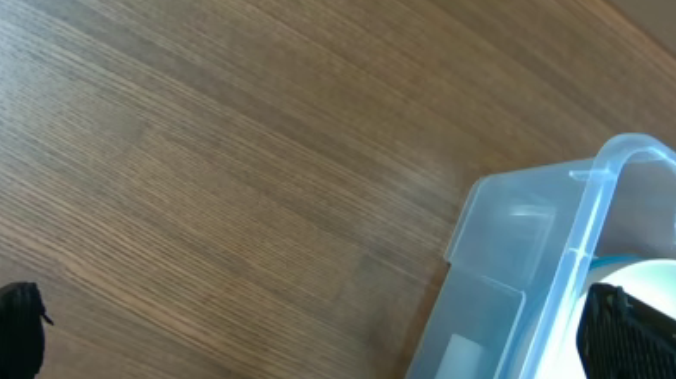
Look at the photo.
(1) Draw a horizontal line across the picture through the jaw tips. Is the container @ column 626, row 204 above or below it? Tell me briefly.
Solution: In the picture, the container @ column 626, row 204 is above the jaw tips.
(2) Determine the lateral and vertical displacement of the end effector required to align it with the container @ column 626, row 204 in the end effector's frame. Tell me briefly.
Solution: Go 201 mm right and 139 mm down.
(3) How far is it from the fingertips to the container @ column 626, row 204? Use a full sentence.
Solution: Distance from the claw tips to the container @ column 626, row 204 is estimated at 333 mm.
